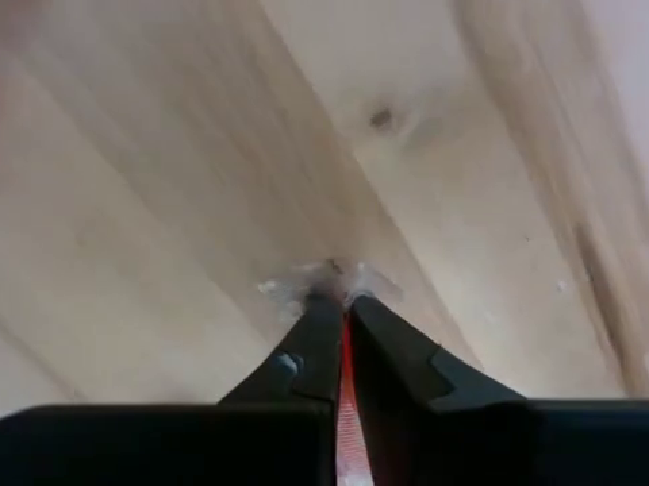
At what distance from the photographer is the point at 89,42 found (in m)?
0.08

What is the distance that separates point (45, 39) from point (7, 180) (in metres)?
0.03

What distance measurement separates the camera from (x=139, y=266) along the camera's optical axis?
0.336ft

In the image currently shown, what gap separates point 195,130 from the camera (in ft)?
0.30

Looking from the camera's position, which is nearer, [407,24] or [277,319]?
[407,24]

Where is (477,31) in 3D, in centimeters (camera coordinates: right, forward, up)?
(3.2, 9.3, 4.5)

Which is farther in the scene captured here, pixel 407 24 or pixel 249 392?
pixel 407 24

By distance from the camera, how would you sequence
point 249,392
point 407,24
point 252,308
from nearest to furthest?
point 249,392
point 407,24
point 252,308

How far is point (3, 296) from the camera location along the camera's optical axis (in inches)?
3.94

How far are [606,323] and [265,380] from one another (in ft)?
0.37

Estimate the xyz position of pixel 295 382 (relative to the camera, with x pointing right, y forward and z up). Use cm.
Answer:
(-0.4, 6.3, -2.0)

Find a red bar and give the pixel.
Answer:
(342, 407)

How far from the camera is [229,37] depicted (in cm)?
8.6

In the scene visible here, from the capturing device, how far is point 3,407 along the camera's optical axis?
0.367ft

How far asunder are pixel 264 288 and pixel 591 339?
9.9 cm

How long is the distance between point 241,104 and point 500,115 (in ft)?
0.19

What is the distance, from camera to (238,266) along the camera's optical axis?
0.11 m

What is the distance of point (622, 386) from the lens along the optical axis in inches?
5.63
